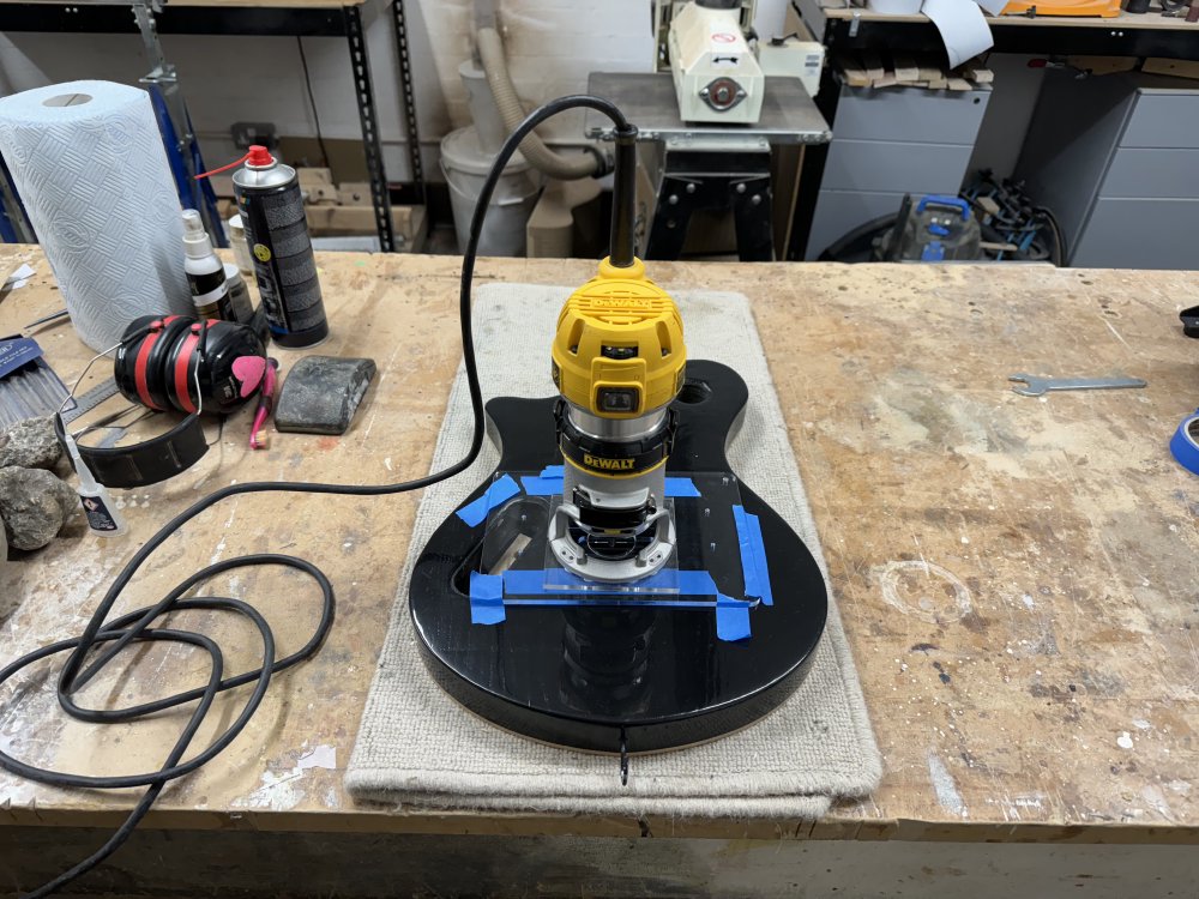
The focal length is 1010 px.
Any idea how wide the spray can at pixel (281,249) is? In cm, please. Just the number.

5.9

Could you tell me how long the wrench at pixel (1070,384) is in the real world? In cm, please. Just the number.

14.7

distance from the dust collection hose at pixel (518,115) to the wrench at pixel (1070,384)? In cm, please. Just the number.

136.0

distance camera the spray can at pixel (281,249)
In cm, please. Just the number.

103.7

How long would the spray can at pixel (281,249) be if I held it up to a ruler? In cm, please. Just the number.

21.1

